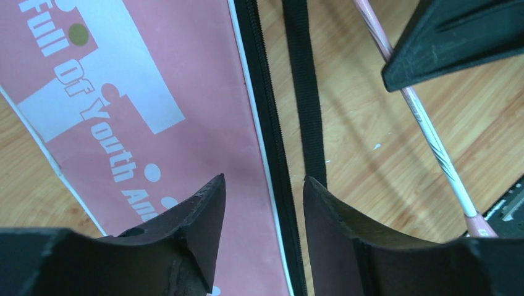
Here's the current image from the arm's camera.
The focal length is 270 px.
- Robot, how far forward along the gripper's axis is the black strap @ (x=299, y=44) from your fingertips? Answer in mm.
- Approx. 114 millimetres
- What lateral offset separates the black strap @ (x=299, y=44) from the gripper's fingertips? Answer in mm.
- Right by 26 millimetres
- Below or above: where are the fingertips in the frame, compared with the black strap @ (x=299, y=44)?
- Below
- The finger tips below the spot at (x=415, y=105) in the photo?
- Yes
